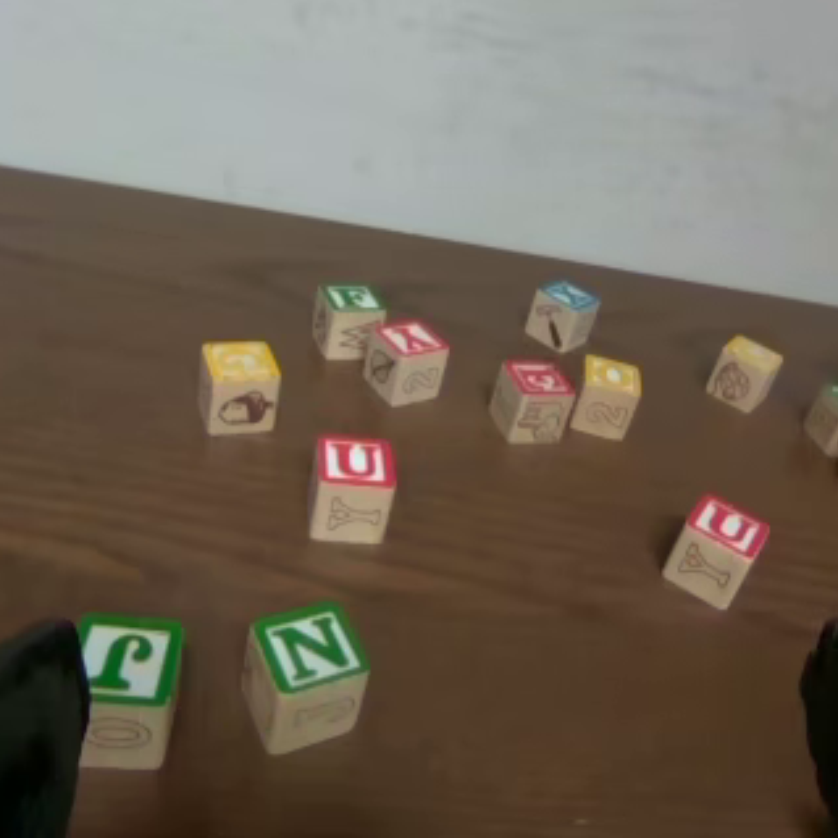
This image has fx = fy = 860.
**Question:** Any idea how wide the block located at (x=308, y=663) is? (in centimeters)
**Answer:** 4.1 cm

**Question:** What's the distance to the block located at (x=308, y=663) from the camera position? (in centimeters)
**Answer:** 25.5 cm

